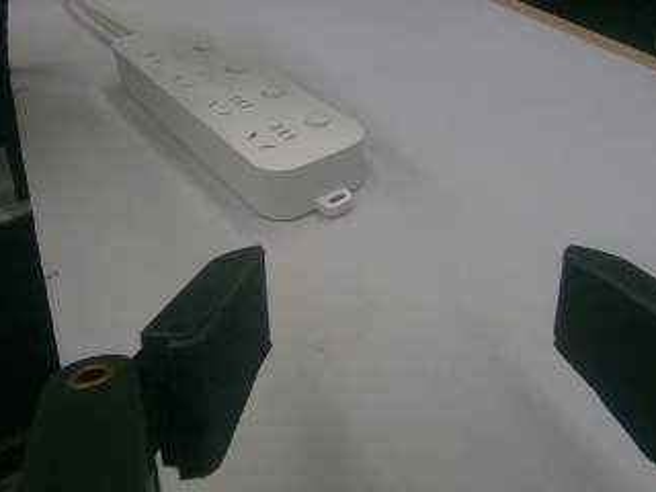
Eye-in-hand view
(1) For this image, determine the depth of point (509, 456).
Solution: 0.148 metres.
(2) Please estimate how far point (128, 386) lies from point (509, 456).
Solution: 0.134 metres.
(3) Could you estimate how far point (93, 363) is from the camera?
Solution: 0.069 metres.
(4) Compare the depth of point (128, 386) and point (607, 187). Which is farther?
Solution: Point (607, 187).
(5) How far back from the lens is point (226, 402)?
Solution: 0.076 metres.
(6) Please verify whether the lens is less than 0.39 metres from point (540, 406). Reply YES or NO.
Solution: YES.
(7) Report the depth value at point (224, 417).
Solution: 0.076 metres.
